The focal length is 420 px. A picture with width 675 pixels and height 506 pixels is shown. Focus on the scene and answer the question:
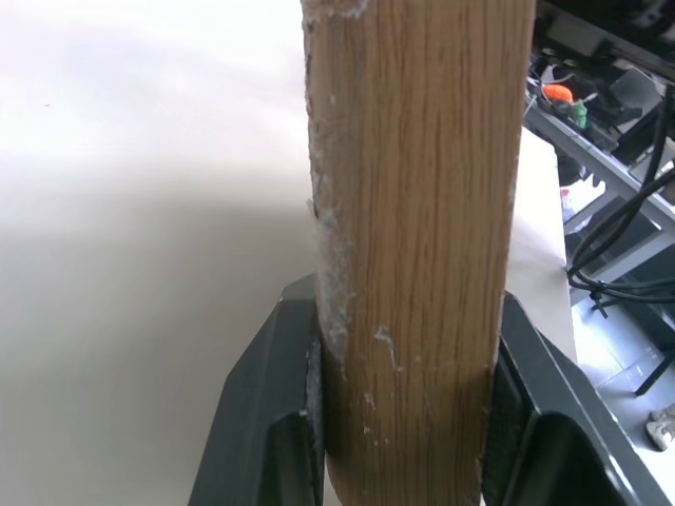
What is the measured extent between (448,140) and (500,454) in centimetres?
4.7

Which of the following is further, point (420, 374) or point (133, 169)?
point (133, 169)

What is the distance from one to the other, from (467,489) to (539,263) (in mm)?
263

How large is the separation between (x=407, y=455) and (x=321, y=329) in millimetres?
24

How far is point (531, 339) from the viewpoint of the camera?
0.066 metres

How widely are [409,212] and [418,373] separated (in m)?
0.024

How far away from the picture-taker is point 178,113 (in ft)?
0.639

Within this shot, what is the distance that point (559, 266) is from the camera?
31.0 cm

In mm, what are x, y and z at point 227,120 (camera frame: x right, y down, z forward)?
(-56, -68, 209)

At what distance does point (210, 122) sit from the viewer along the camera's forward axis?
0.202 meters

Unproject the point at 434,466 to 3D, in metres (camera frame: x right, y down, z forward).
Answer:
(0.015, 0.034, 0.066)

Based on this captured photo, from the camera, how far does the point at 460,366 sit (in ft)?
0.201

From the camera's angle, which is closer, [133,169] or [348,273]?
[348,273]

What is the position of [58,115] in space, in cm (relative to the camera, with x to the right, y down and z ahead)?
(-10.8, -5.4, 16.0)

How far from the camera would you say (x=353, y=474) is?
68 millimetres

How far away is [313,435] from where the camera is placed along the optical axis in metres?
0.057

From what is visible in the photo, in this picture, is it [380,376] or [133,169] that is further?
[133,169]

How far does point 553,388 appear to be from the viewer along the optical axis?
0.188ft

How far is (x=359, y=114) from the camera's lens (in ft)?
0.177

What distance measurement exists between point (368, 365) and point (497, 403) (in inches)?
0.81
